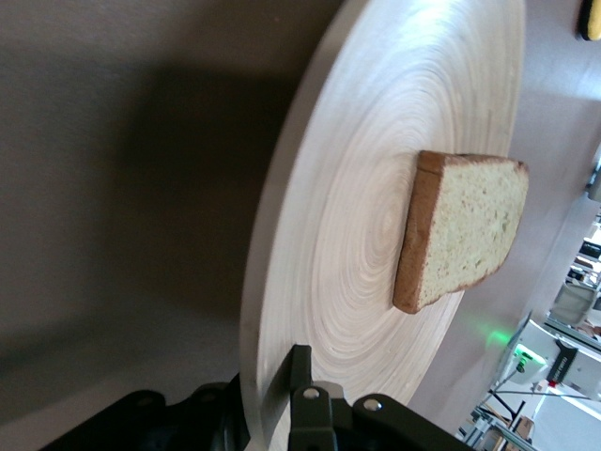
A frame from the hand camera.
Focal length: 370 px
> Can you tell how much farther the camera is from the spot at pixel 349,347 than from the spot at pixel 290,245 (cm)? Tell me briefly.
Around 10.4 cm deeper.
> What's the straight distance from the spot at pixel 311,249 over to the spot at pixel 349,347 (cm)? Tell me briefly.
Looks like 9.3 cm.
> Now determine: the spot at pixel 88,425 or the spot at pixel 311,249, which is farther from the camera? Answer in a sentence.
I think the spot at pixel 311,249.
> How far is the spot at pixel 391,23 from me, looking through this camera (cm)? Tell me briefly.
Around 16.2 cm.
